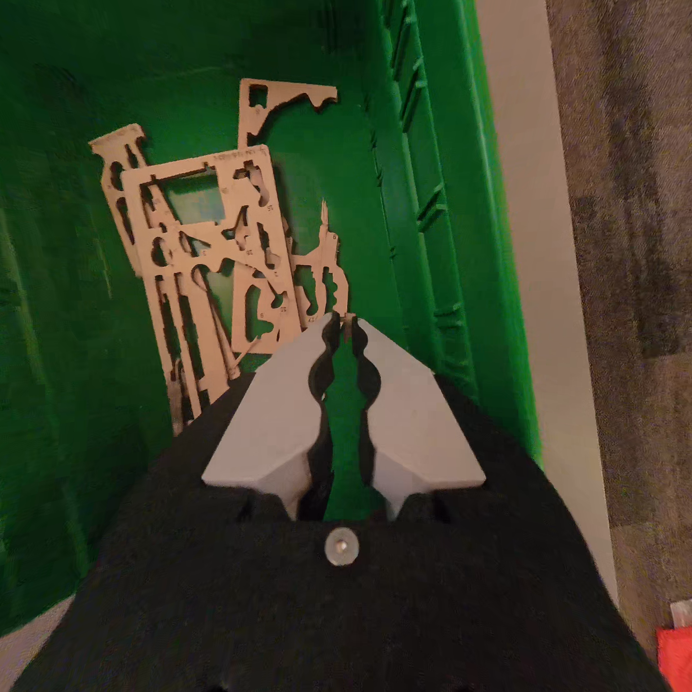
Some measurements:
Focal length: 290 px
Give an estimate of the distance between point <164, 324> and point <225, 288>. (in centimeters) Format: JSON
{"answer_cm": 4.3}

Length of the straight line joining point <566, 299> and point <395, 311> in centimeters? Format: JSON
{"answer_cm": 11.4}

Is point <17, 666> nearer the camera than point <260, 22>, or is it the reverse? Format: JSON
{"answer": "point <260, 22>"}

What distance separates point <176, 33> from the camera in centimeters? Format: JSON
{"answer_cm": 16.0}

